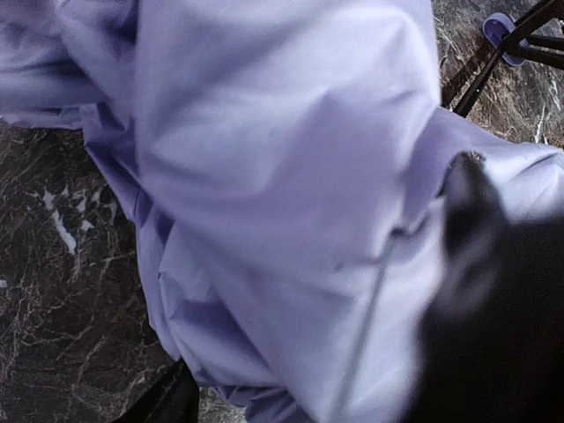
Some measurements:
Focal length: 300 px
Q1. Give the 3D distance separating point [100, 337] and point [77, 138].
(A) 10.8 cm
(B) 29.7 cm
(C) 49.3 cm
(D) 17.9 cm
A1. (A) 10.8 cm

Q2. Give the 3D distance separating point [25, 173] and point [25, 325].
(A) 8.7 cm
(B) 16.1 cm
(C) 4.7 cm
A2. (A) 8.7 cm

Q3. Give the 3D distance separating point [73, 193] and point [499, 66].
(A) 7.6 cm
(B) 72.8 cm
(C) 16.1 cm
(D) 34.3 cm
A3. (D) 34.3 cm

Q4. camera to point [73, 193] distance pls
(A) 6.3 cm
(B) 13.6 cm
A4. (B) 13.6 cm

Q5. So which is further, point [499, 66] or point [25, 173]?
(A) point [499, 66]
(B) point [25, 173]
A5. (A) point [499, 66]

Q6. What's the depth to point [25, 325]?
(A) 58.3 cm
(B) 26.6 cm
(C) 12.1 cm
(D) 5.5 cm
A6. (C) 12.1 cm

Q7. i need the depth for point [77, 138]
(A) 8.2 cm
(B) 14.0 cm
A7. (B) 14.0 cm

